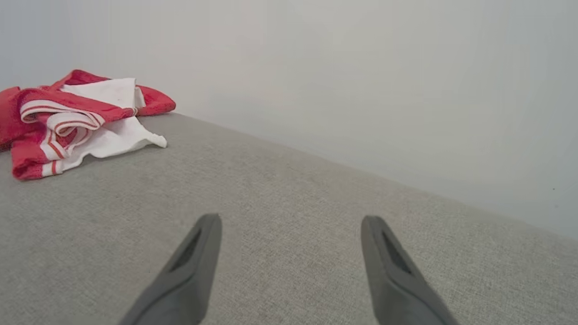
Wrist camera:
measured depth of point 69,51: 0.862 m
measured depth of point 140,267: 0.237 m
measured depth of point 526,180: 0.478 m
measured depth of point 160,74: 0.796 m
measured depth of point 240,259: 0.244 m
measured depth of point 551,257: 0.261 m
